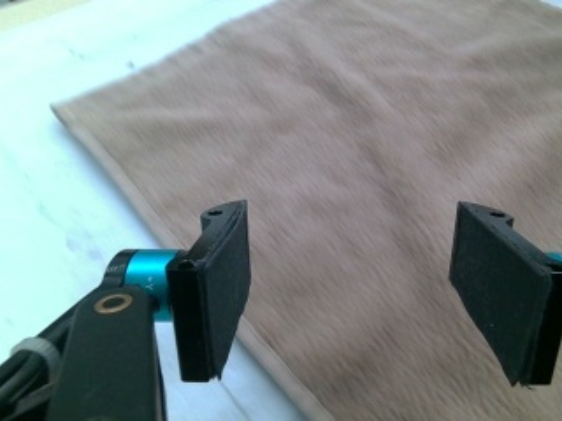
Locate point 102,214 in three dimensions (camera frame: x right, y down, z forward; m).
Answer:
(-0.089, 0.002, 0.199)

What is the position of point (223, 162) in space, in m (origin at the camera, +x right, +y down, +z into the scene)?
(-0.031, -0.027, 0.215)

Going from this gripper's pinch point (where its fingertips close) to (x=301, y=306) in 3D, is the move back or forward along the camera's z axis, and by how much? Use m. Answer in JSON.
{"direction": "forward", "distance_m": 0.054}

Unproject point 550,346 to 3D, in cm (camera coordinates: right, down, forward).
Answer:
(5.1, 2.6, 6.8)

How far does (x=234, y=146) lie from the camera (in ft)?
0.725

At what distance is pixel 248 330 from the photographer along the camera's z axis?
0.162 metres

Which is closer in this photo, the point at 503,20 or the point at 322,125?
the point at 322,125

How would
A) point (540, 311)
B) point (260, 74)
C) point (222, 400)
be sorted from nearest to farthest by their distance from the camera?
point (540, 311) < point (222, 400) < point (260, 74)

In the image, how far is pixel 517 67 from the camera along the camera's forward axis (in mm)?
256

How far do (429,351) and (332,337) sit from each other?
4.0 centimetres

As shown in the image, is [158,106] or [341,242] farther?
[158,106]

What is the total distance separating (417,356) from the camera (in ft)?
0.499

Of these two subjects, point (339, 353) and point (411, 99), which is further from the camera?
point (411, 99)

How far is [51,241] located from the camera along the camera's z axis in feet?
0.629

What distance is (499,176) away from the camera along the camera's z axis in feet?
0.660

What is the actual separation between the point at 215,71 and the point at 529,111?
8.14 inches

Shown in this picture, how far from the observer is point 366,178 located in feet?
0.670

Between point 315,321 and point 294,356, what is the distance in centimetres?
1.7

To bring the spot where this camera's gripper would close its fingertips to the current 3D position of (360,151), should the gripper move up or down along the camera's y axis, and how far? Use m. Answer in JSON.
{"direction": "up", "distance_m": 0.041}

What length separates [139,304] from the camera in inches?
2.73

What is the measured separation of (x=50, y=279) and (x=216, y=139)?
10.8cm

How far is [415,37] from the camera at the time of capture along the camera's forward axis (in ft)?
0.910

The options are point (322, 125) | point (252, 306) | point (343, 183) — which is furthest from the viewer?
point (322, 125)

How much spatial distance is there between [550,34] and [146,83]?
0.998 feet

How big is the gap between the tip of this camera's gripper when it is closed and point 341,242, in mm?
72

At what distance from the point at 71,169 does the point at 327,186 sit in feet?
0.458

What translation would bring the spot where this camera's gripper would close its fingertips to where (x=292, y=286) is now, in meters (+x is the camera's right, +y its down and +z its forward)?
(-0.014, 0.027, 0.060)
